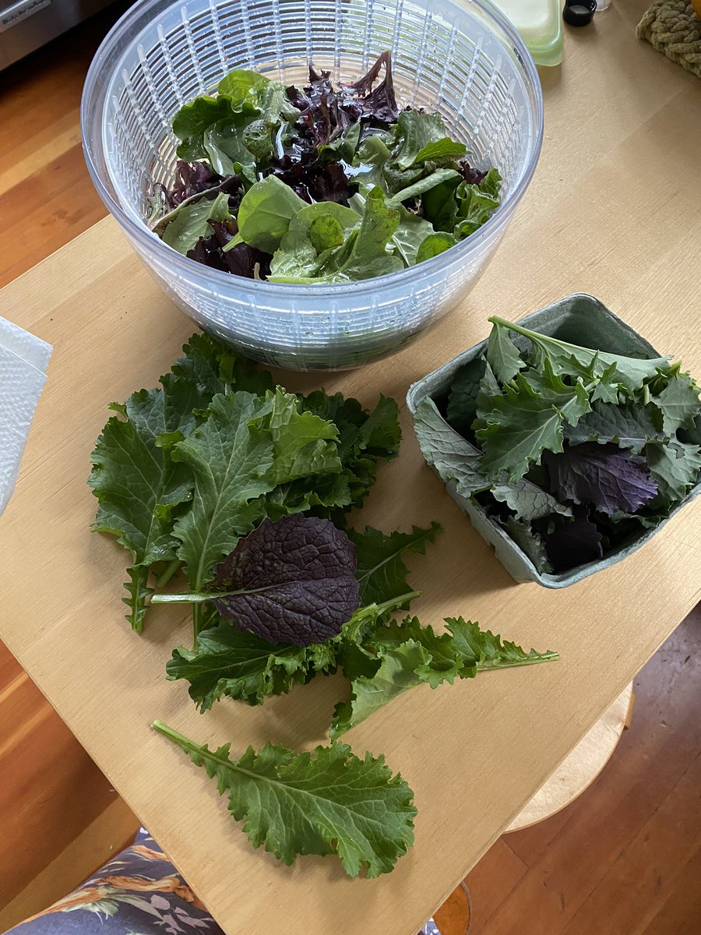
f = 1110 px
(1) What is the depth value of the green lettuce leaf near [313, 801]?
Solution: 73.8 centimeters.
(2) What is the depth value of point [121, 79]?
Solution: 81.0 centimeters.
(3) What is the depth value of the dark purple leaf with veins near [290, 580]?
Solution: 74.3 centimeters.
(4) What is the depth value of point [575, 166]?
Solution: 97.5 centimeters.
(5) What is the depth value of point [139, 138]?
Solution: 84.6 centimeters.
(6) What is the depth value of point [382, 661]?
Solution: 74.3 centimeters.
